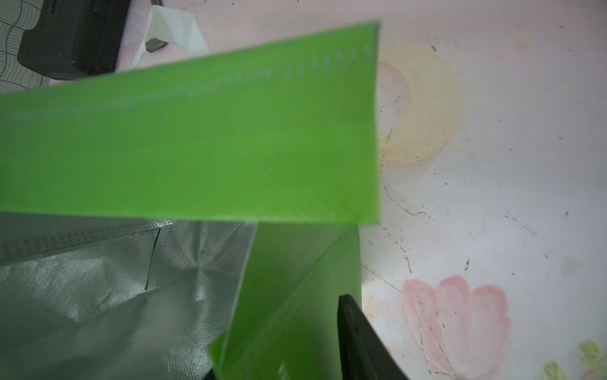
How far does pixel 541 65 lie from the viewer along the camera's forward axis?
0.240 m

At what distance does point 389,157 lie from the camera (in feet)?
0.896

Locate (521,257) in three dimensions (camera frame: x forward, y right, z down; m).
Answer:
(0.225, 0.235, 0.071)

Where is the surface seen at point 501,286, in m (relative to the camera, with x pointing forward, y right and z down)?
(0.227, 0.215, 0.101)

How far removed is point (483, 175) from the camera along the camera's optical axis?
24.3 cm

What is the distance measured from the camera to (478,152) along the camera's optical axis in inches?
9.73

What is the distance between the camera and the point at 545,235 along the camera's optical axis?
222mm

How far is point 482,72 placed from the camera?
25.6 cm

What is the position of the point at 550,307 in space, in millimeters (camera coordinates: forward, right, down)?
(215, 253, 115)

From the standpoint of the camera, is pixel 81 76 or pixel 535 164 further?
pixel 81 76

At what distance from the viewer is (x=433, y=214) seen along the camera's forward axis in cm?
25.2

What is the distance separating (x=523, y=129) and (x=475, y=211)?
0.329 ft

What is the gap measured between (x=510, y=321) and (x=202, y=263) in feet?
1.236

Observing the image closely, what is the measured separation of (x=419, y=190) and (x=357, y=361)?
0.768 ft

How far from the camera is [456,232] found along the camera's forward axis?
0.244 metres

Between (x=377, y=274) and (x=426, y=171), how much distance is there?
13.1 cm

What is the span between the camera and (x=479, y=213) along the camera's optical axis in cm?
24.0

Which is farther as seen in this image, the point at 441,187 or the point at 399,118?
the point at 399,118

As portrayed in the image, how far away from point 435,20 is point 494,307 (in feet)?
1.074

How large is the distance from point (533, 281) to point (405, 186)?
0.151m
